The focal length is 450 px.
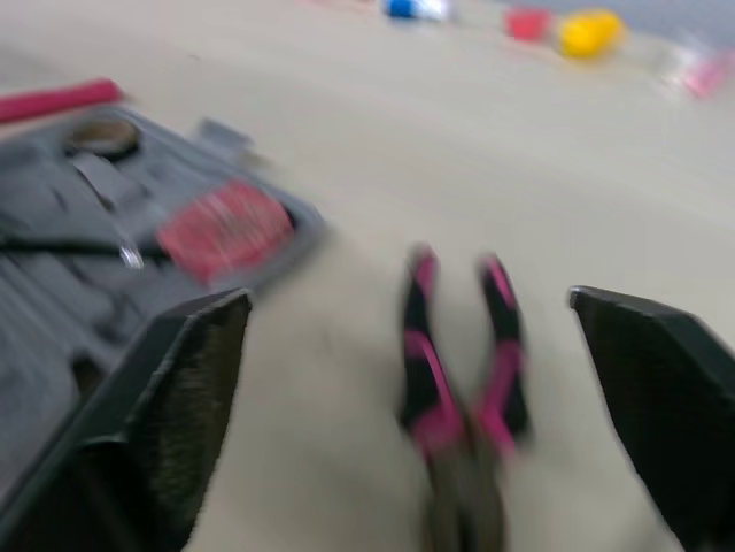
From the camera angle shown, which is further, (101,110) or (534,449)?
(101,110)

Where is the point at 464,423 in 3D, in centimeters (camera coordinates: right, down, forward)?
(3.5, 5.2, 16.2)

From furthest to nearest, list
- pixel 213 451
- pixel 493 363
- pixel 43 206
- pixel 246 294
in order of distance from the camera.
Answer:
pixel 43 206 > pixel 493 363 > pixel 246 294 > pixel 213 451

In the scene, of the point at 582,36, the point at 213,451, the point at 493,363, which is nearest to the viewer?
the point at 213,451

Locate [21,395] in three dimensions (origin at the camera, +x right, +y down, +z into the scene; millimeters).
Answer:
(-124, 41, 159)

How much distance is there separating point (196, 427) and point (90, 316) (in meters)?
0.141

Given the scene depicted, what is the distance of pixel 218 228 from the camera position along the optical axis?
22.5cm

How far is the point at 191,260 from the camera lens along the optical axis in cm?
21.0

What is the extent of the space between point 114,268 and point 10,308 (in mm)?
42

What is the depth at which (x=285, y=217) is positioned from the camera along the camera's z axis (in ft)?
0.760

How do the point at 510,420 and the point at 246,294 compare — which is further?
the point at 510,420

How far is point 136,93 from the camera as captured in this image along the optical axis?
35.6cm

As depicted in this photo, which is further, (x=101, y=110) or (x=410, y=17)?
(x=410, y=17)

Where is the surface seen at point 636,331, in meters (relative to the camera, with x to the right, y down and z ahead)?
(0.046, 0.009, 0.076)

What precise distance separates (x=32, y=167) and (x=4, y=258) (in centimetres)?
9.0

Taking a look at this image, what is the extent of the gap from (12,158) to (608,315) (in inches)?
12.66

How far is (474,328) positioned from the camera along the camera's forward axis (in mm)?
201

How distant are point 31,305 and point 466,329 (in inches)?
7.15

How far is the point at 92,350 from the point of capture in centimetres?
16.8

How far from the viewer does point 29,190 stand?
244 millimetres

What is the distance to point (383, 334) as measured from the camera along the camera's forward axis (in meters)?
0.197

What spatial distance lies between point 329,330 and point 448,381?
56 millimetres

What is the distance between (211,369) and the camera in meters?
0.075
